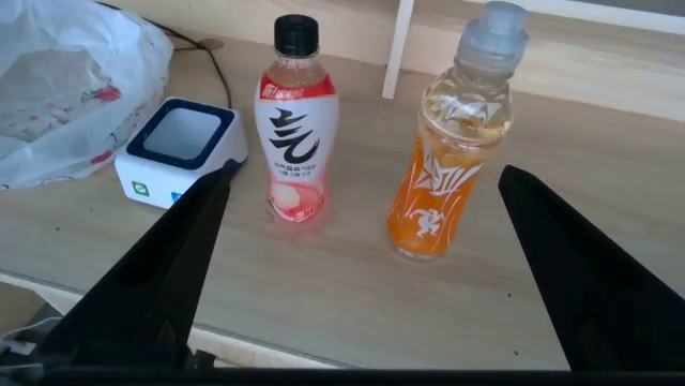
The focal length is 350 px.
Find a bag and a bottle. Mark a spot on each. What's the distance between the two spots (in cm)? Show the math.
Bag: pixel (87, 55), depth ≈ 52.9 cm
Bottle: pixel (465, 114), depth ≈ 24.1 cm
Gap in the image plane ≈ 49.5 cm
Depth gap = 52.9 − 24.1 = 28.8 cm
Distance = √(gap in the image plane² + depth gap²) = √(49.5² + 28.8²) = 57.3 cm
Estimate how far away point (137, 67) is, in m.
0.49
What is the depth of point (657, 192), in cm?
46.2
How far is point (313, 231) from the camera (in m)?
0.38
